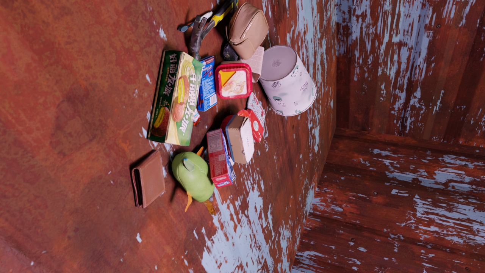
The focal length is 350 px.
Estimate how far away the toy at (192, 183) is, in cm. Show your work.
Opposite edges: (193, 152), (210, 214)
True size across the line of sight ≈ 19.6 cm
Size in the image = √((210 - 193)² + (214 - 152)²) = 64 px
Distance = focal length × true size / size in the image = 350 × 19.6 / 64 = 107.2 cm
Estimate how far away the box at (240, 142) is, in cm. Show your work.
Opposite edges: (235, 115), (245, 164)
True size across the line of sight ≈ 17.3 cm
Size in the image = √((245 - 235)² + (164 - 115)²) = 50 px
Distance = focal length × true size / size in the image = 350 × 17.3 / 50 = 121.1 cm
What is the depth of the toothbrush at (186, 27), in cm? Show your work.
Opposite edges: (179, 30), (212, 12)
True size across the line of sight ≈ 11.0 cm
Size in the image = √((212 - 179)² + (30 - 12)²) = 38 px
Distance = focal length × true size / size in the image = 350 × 11.0 / 38 = 101.3 cm
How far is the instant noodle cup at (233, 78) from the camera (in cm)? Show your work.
Opposite edges: (214, 80), (252, 80)
True size across the line of sight ≈ 12.3 cm
Size in the image = 252 - 214 = 38 px
Distance = focal length × true size / size in the image = 350 × 12.3 / 38 = 113.3 cm
